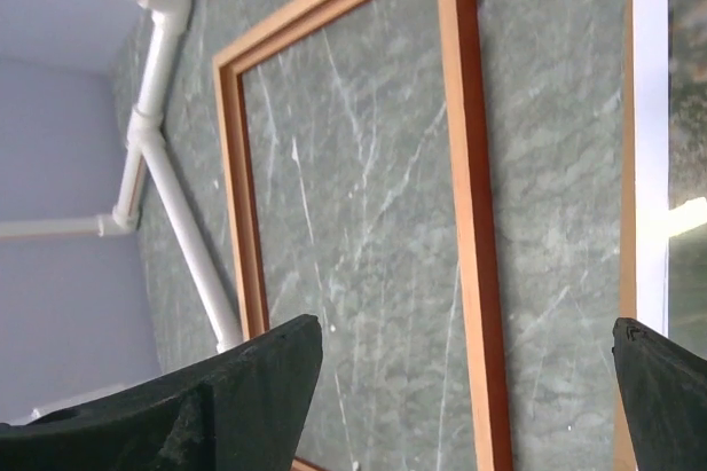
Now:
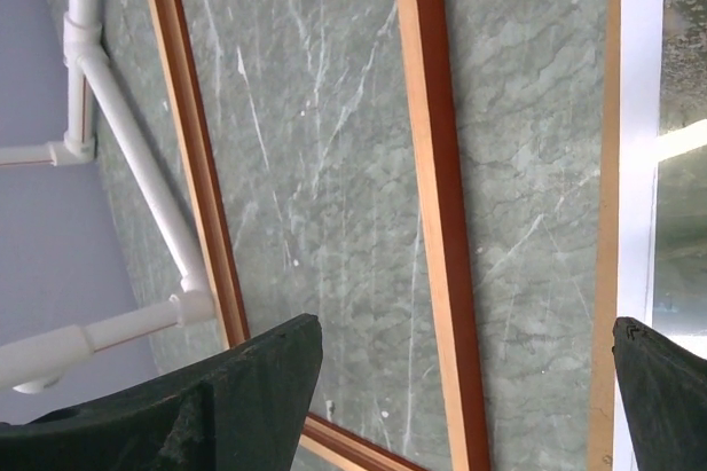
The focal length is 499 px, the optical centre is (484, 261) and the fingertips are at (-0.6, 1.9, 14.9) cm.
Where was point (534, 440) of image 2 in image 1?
out of view
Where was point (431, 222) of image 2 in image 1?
[469, 288]
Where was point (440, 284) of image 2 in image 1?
[475, 344]
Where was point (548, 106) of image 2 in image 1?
[574, 195]
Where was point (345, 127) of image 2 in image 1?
[390, 208]
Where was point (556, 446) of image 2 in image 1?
out of view
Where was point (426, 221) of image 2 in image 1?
[464, 288]
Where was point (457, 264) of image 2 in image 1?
[492, 324]
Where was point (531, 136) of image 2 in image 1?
[559, 220]
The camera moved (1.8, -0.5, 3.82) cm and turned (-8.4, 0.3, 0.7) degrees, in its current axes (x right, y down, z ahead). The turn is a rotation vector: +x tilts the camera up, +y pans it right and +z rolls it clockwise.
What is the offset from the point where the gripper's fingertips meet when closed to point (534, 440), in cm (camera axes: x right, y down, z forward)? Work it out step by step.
Match in image 1: out of view, so can't triangulate
Depth ≈ 27.7 cm
Right of the camera = (x − centre x) × depth / focal length = (534 − 484) × 27.7 / 499 = 2.8 cm
Down from the camera = (y − centre y) × depth / focal length = (440 − 261) × 27.7 / 499 = 9.9 cm
From the fingertips = (right, down, depth) − fingertips = (2.8, 9.9, 27.7) − (-0.6, 1.9, 14.9) = (3.4, 8.0, 12.8) cm
Between the fingers? no
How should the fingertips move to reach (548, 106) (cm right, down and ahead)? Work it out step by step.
Match in image 1: (574, 195)
Lens distortion: small
Corrected for the turn = (574, 195) rotated by (8.4, -0.3, -0.7) degrees = (573, 118)
Disparity in x = 573 − 548 = 25 px
Pixels from centre = 573 − 484 = 89 px
Depth = (focal length × move right − pixels from centre × move ahead) / disparity = (499 × 1.8 − 89 × 3.82) / 25 = (898.2 − 339.98) / 25 = 558.22 / 25 = 22.3 cm
Right of the camera = (x − centre x) × depth / focal length = (548 − 484) × 22.3 / 499 = 2.9 cm
Down from the camera = (y − centre y) × depth / focal length = (106 − 261) × 22.3 / 499 = -6.9 cm
From the fingertips = (right, down, depth) − fingertips = (2.9, -6.9, 22.3) − (-0.6, 1.9, 14.9) = (3.5, -8.8, 7.4) cm
Between the fingers? no
